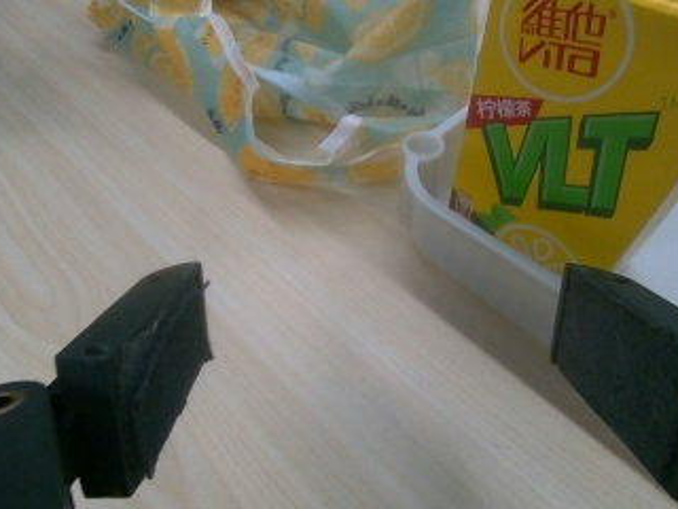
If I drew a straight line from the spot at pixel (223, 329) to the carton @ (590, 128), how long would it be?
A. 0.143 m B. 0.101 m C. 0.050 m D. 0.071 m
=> A.
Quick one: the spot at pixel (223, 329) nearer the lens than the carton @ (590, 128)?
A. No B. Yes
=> A.
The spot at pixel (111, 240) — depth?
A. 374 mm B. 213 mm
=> B.
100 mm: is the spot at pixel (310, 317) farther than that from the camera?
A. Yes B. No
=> A.
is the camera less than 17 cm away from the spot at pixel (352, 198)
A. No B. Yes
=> A.
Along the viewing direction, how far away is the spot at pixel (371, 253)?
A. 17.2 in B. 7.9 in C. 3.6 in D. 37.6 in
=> B.
